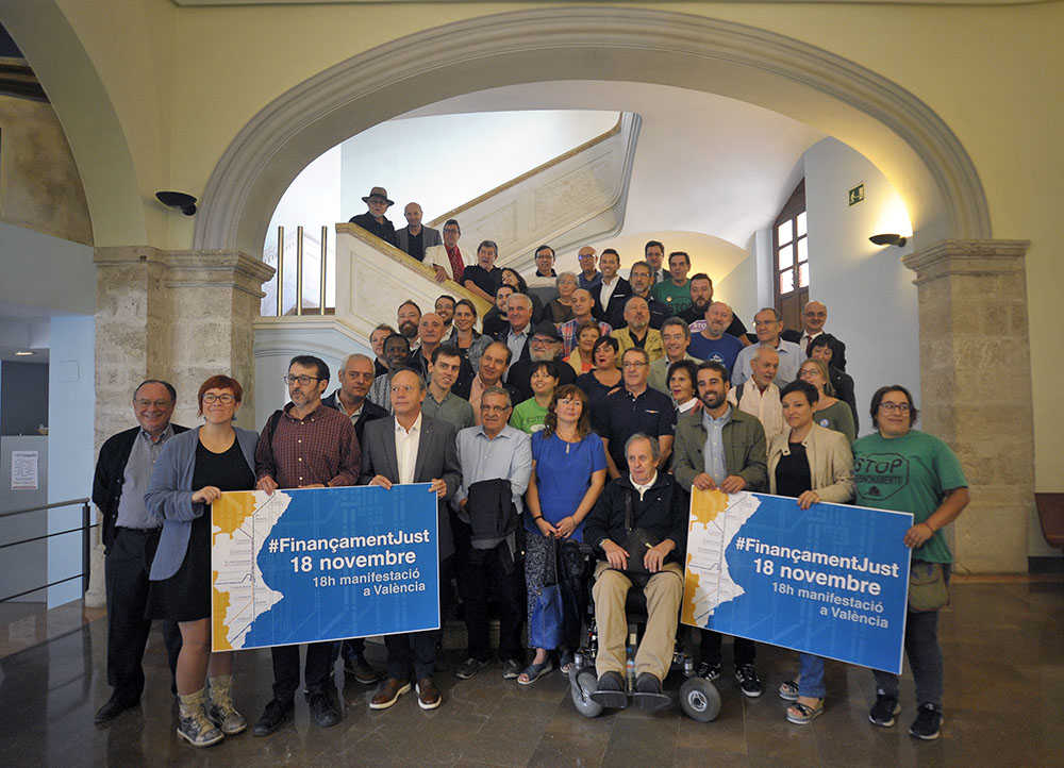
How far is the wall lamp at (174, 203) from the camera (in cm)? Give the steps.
Endpoints: (155, 192), (196, 211)
True size ~ 37.6 cm
Apparent size = sqrt((196 - 155)**2 + (211 - 192)**2) = 45 px
Focal length ~ 650 px
Distance = focal length * true size / apparent size = 650 * 37.6 / 45 = 543.1 cm
